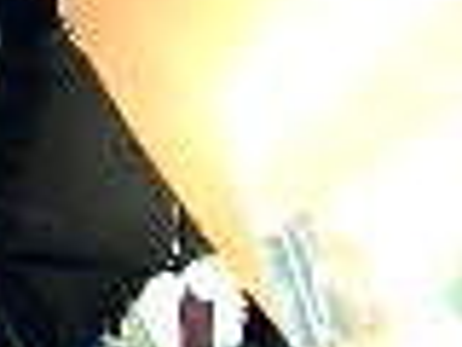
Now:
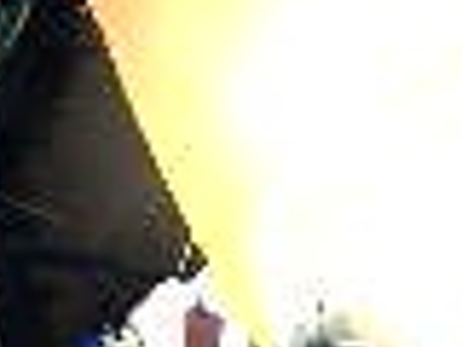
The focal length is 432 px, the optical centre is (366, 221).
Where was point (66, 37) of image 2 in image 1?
[36, 67]
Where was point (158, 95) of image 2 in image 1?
[147, 101]
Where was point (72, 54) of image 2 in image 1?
[43, 83]
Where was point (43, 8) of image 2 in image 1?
[11, 41]
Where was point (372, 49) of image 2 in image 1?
[321, 32]
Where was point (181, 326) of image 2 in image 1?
[175, 316]
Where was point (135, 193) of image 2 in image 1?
[126, 198]
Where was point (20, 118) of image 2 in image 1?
out of view
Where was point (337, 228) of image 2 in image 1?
[298, 154]
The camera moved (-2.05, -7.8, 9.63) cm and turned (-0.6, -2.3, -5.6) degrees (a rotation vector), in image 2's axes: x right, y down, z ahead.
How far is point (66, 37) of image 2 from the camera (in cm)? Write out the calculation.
Match in image 1: (36, 67)
Lens distortion: too large to triangulate
Depth by eye ≈ 267.9 cm
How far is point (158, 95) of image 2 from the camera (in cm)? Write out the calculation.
Match in image 1: (147, 101)
Lens distortion: too large to triangulate
Depth by eye ≈ 64.7 cm
